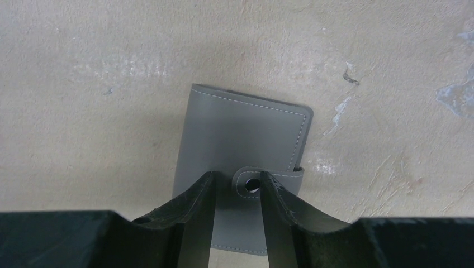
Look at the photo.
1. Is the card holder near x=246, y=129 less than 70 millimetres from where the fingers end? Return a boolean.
true
